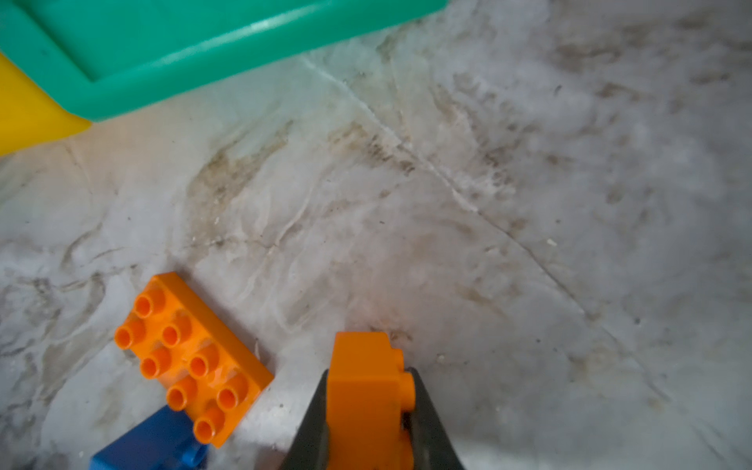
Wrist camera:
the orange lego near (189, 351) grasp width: 34 mm
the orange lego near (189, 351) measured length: 61 mm
